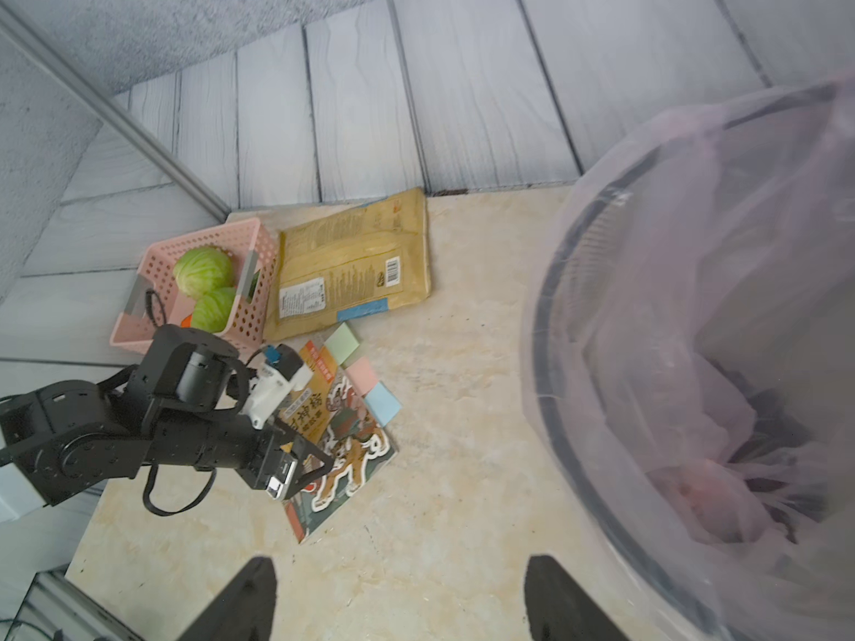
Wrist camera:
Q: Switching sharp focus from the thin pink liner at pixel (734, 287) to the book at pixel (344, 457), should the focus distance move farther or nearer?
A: farther
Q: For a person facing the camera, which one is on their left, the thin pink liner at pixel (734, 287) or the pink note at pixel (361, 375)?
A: the thin pink liner
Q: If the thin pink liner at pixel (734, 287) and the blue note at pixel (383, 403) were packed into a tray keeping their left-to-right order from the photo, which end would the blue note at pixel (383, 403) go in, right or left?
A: left
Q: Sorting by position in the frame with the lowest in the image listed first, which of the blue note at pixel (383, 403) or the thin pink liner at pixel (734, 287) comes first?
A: the blue note
